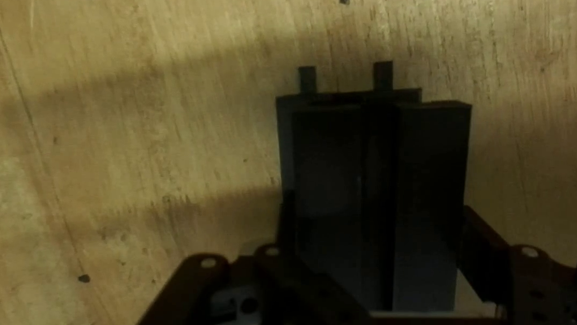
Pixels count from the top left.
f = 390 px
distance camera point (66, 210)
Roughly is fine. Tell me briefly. Estimated at 21 centimetres.
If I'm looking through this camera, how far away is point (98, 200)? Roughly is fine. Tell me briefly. Around 21 centimetres.
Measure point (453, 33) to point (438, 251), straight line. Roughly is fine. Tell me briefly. Straight line: 10 centimetres.
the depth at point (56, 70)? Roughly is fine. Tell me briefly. About 20 centimetres.
